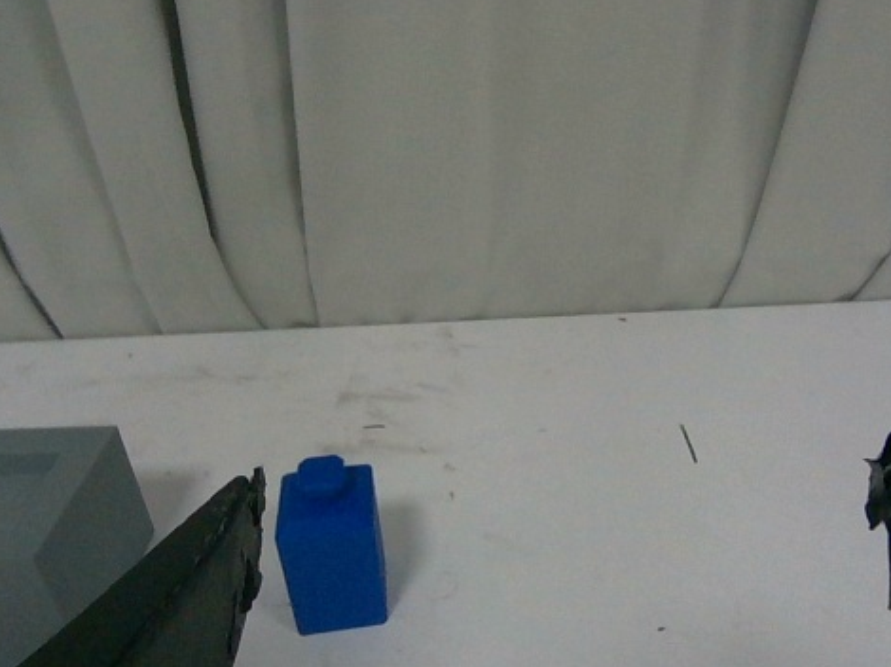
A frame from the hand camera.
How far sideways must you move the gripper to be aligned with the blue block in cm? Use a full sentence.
Lining my fingers up with the blue block takes a sideways move of 7.4 cm to the left.
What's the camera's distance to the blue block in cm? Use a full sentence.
The range from the camera to the blue block is 34.7 cm.
